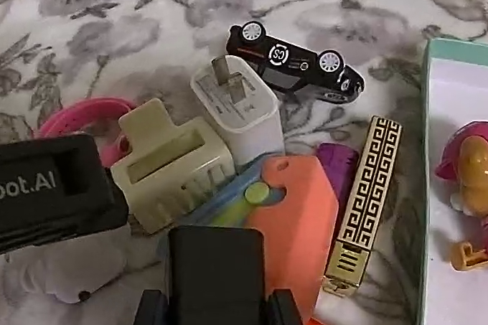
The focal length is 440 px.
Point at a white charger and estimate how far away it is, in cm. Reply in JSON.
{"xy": [240, 113], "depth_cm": 18.1}
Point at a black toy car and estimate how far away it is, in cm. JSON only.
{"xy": [293, 63], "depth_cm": 20.5}
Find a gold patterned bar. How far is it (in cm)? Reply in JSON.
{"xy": [369, 199], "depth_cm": 17.6}
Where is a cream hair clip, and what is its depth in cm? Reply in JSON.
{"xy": [175, 174], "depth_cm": 18.6}
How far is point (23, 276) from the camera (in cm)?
20.8
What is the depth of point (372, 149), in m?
0.18
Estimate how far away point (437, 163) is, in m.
0.19
